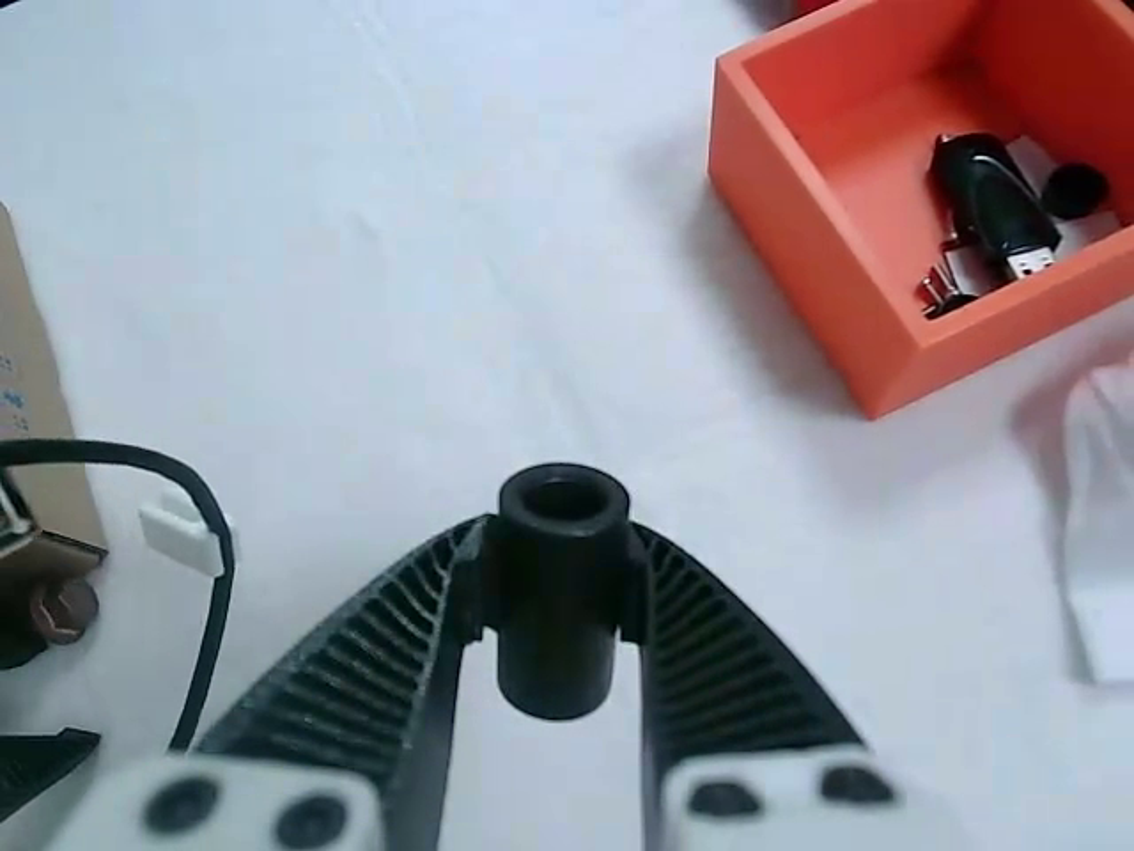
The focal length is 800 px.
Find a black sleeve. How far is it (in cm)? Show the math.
Location: (559, 640)
Edges: (566, 463), (566, 720)
Apparent size = 720 - 463 = 257 px
Physical size ≈ 4.4 cm
Depth = focal length * physical size / apparent size = 800 * 4.4 / 257 = 13.7 cm
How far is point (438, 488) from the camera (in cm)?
24.1
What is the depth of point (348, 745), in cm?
8.3
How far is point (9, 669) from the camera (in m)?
0.236
